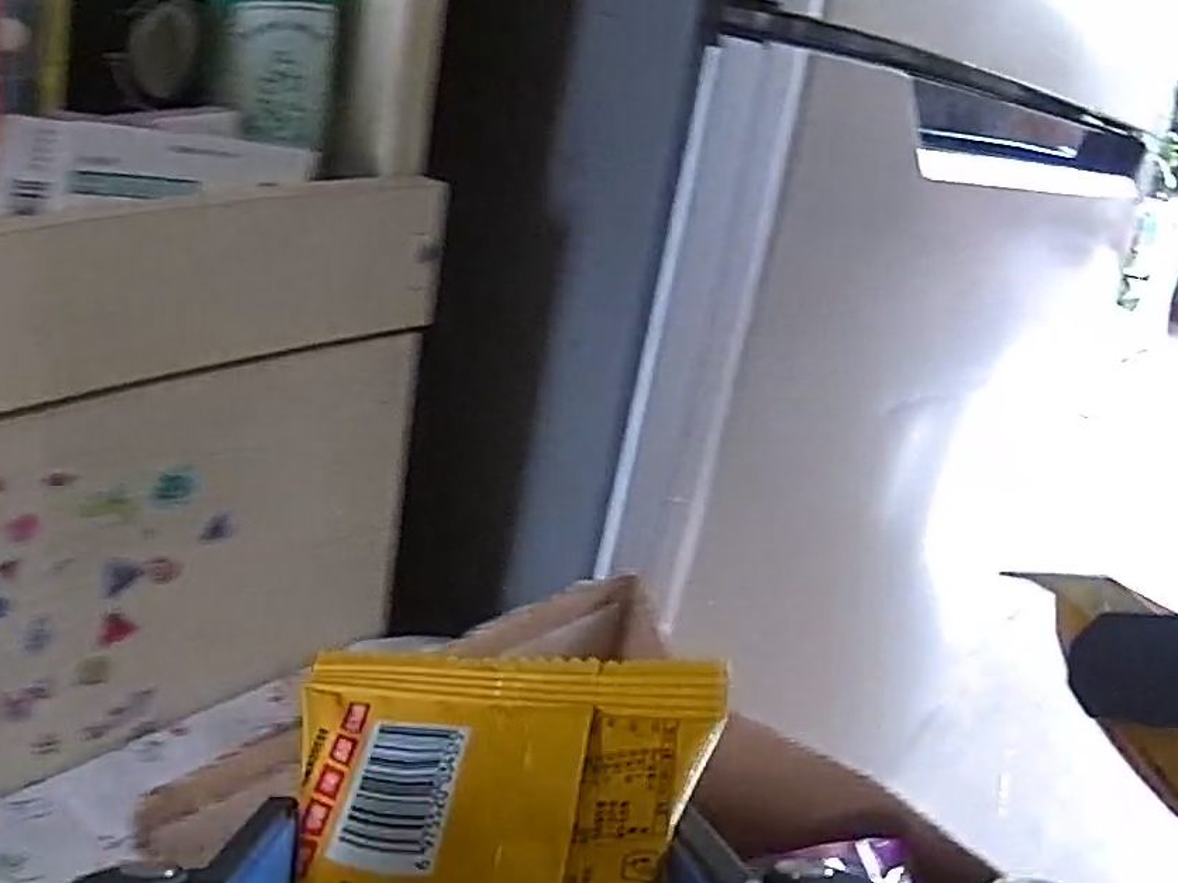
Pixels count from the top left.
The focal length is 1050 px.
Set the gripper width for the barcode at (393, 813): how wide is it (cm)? The width of the barcode at (393, 813) is 1.3 centimeters.
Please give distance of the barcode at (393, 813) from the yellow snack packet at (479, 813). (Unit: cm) Measured point to point, the barcode at (393, 813) and the yellow snack packet at (479, 813) are 1.1 centimeters apart.
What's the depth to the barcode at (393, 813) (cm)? From the lens, the barcode at (393, 813) is about 13.5 centimeters away.
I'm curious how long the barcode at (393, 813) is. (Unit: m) Lengthwise, the barcode at (393, 813) comes in at around 0.020 meters.
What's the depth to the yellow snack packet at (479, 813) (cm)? The yellow snack packet at (479, 813) sits 13.4 centimeters from the camera.
